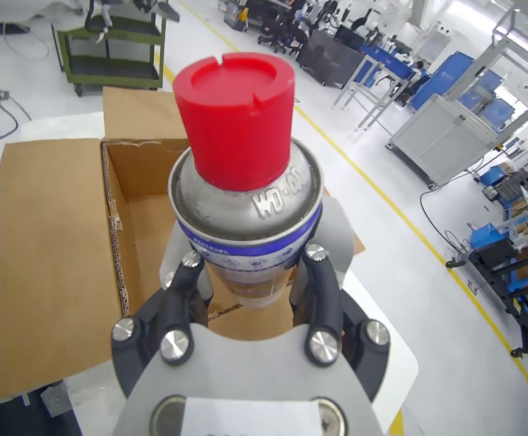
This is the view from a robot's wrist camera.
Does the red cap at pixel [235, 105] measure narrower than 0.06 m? Yes
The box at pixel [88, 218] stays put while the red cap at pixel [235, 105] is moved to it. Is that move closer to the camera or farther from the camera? farther
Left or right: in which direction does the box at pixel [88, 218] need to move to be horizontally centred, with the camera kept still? right
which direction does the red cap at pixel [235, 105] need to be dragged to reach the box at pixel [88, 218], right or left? left
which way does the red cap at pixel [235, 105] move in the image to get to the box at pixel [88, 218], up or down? down
